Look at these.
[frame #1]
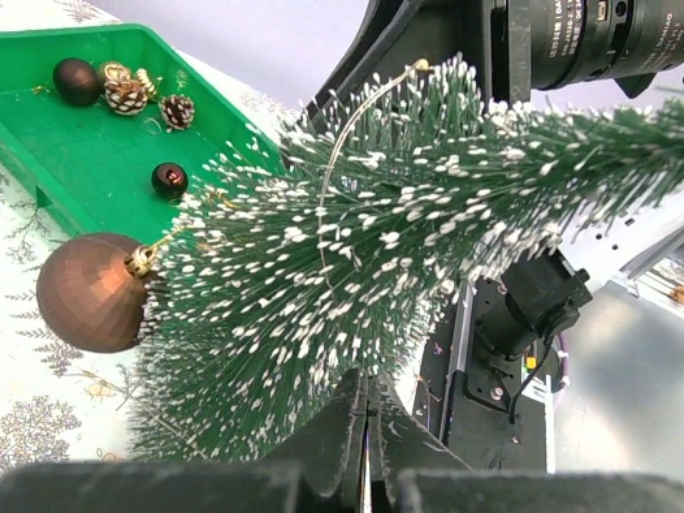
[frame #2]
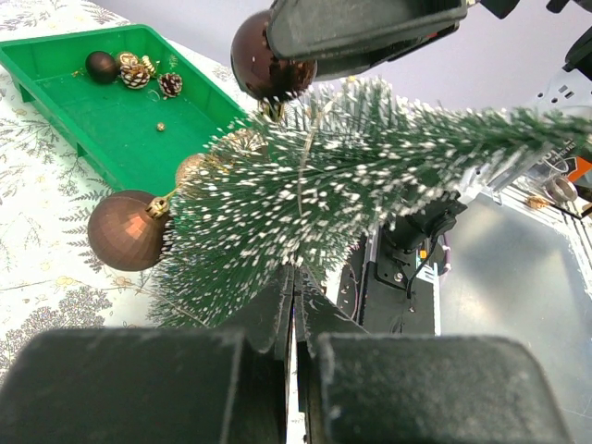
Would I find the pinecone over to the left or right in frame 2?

left

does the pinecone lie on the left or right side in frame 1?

left

